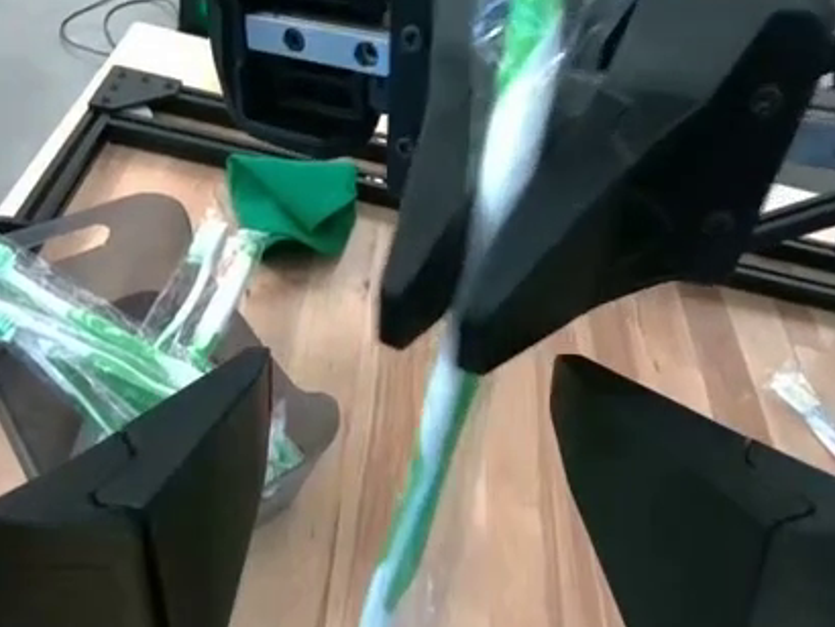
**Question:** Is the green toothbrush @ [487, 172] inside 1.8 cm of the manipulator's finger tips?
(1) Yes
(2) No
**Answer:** (2) No

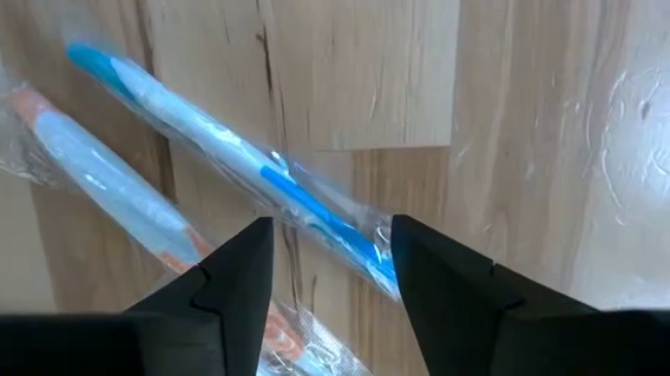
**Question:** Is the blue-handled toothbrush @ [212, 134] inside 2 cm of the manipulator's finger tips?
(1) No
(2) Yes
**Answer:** (1) No

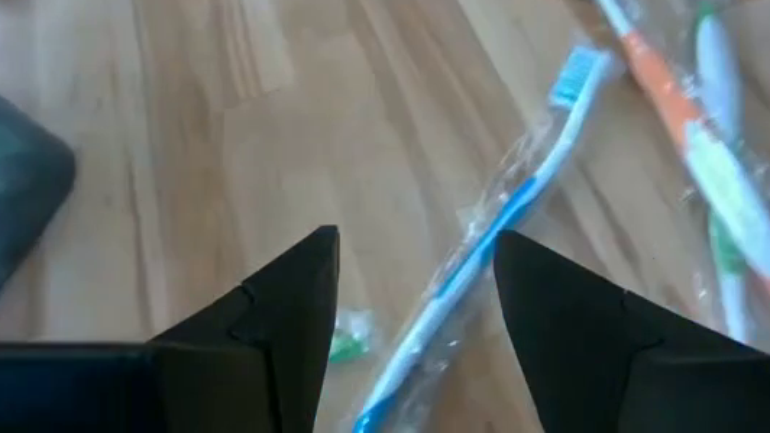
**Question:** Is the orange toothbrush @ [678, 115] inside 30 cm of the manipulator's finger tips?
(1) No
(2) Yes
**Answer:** (2) Yes

